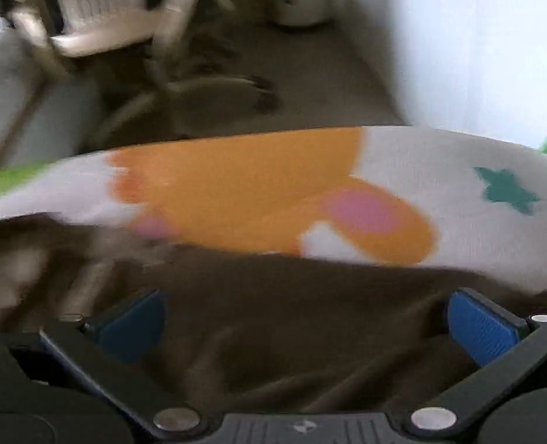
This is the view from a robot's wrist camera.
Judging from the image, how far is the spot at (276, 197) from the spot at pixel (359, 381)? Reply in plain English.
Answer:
Roughly 0.101 metres in a straight line.
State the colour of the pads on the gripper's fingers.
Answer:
The pads on the gripper's fingers are blue.
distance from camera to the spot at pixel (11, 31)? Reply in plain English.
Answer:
Looks like 0.788 metres.
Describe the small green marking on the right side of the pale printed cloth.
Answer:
It is a star-shaped print.
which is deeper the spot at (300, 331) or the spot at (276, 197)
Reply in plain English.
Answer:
Probably the spot at (276, 197).
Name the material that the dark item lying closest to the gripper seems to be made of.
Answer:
Soft brown fabric
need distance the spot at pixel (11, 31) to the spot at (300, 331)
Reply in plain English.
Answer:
About 0.992 metres.
